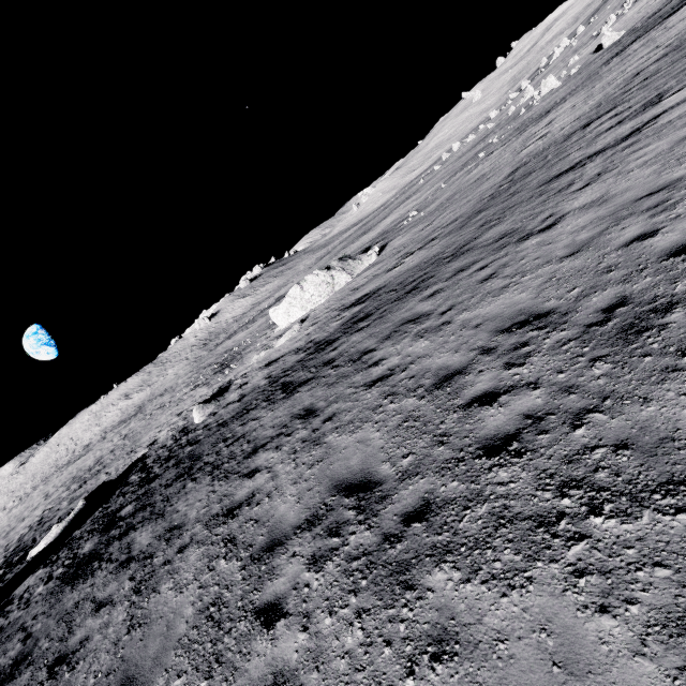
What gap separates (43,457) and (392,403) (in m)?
92.0

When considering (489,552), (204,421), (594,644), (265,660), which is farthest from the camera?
(204,421)

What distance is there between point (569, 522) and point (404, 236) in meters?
25.0

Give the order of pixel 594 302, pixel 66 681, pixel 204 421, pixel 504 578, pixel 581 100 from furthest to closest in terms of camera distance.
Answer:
pixel 581 100 > pixel 204 421 > pixel 66 681 > pixel 594 302 > pixel 504 578

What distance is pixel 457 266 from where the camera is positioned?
37.7 feet

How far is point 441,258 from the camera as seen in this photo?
13.8 metres

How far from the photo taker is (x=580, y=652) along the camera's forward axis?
2.34 meters

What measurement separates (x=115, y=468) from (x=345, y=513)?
86.5 feet

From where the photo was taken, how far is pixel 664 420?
10.6 ft

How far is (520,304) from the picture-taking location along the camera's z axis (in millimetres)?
6758

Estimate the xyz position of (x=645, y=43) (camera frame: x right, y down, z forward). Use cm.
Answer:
(1843, -1823, 2088)

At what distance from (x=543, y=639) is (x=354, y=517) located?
2.75m

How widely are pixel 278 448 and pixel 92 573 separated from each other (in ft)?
21.0

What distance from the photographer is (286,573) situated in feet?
15.9

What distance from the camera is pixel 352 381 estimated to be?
361 inches

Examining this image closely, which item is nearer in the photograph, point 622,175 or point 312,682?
point 312,682

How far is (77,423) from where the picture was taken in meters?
73.9

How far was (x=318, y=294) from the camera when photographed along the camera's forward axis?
81.4 feet

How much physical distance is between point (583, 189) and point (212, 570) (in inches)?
501

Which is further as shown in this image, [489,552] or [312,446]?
[312,446]

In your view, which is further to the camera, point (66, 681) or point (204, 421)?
point (204, 421)

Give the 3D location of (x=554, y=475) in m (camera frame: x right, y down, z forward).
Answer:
(2.15, 1.35, 3.49)

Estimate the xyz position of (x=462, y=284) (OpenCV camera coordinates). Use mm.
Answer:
(3395, -1659, 9742)
